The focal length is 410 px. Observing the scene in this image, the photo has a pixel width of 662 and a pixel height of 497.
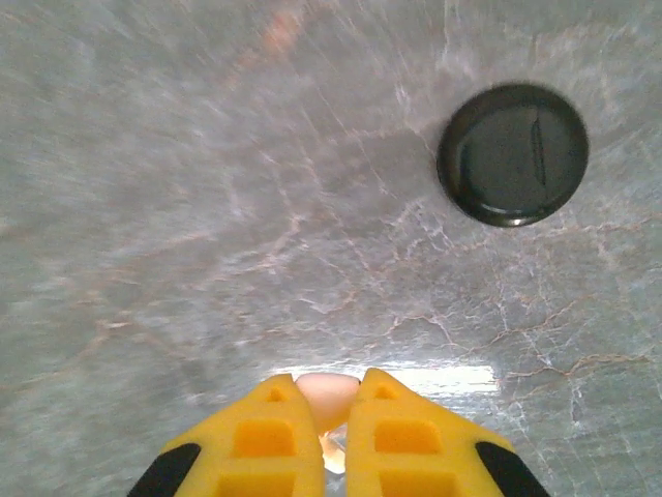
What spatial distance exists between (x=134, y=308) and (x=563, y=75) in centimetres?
20.0

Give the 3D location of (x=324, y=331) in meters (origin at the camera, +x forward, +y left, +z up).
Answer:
(0.175, 0.005, -0.037)

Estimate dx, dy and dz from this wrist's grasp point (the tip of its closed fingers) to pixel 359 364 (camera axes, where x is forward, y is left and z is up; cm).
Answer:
(8.3, -1.0, -1.7)

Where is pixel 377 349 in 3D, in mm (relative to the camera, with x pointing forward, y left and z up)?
(174, -18, -45)

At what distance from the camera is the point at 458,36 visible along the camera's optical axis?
146 mm

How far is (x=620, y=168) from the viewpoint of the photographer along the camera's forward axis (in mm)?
147

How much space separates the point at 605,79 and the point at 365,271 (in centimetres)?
11.2

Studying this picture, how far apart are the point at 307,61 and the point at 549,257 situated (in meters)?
0.120

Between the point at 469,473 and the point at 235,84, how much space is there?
5.98 inches

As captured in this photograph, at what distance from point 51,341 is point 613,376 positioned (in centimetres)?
25.3

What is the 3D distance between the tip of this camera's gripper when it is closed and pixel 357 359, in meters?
0.084

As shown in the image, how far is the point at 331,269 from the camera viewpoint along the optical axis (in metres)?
0.169

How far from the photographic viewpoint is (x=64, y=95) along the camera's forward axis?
0.169 metres

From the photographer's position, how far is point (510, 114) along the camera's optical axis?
13.2 cm

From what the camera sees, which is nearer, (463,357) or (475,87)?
(475,87)

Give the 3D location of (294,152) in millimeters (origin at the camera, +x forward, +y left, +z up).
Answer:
(161, 16, 37)

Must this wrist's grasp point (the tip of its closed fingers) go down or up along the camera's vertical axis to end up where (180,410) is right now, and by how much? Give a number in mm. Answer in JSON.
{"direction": "down", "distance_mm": 44}

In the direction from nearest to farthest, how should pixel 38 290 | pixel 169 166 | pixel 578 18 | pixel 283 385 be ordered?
pixel 283 385, pixel 578 18, pixel 169 166, pixel 38 290

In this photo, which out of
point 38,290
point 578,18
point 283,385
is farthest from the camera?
point 38,290

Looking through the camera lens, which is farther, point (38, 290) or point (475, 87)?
point (38, 290)

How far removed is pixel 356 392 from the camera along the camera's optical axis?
82 mm

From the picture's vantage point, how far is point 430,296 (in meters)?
0.166

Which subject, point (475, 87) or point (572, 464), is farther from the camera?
point (572, 464)

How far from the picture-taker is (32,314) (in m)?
0.192

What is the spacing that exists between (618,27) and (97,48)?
196 millimetres

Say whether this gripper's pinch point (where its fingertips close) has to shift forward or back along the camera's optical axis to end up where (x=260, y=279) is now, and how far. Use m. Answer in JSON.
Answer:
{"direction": "forward", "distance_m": 0.081}

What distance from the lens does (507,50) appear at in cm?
14.4
